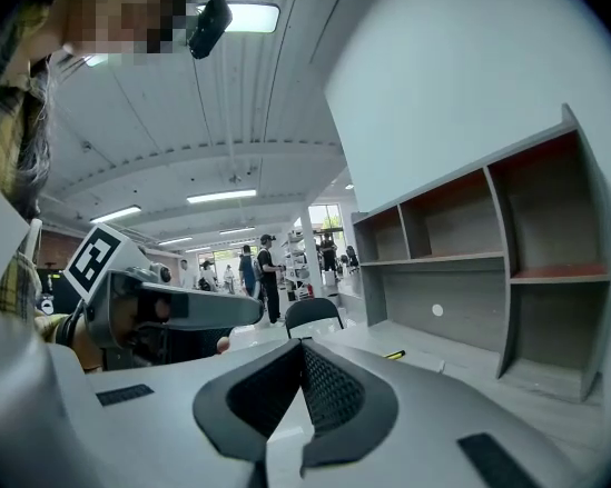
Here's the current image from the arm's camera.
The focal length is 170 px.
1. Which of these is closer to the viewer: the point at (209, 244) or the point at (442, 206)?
The point at (442, 206)
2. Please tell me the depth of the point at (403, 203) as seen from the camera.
Approx. 0.56 m
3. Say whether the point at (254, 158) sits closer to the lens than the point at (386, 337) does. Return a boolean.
False
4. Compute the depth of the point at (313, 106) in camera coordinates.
Approx. 1.76 m
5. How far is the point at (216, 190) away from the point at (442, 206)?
Approx. 3.66 m
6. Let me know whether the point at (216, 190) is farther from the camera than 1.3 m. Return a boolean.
True
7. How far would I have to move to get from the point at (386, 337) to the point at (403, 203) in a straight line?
Approx. 0.57 m
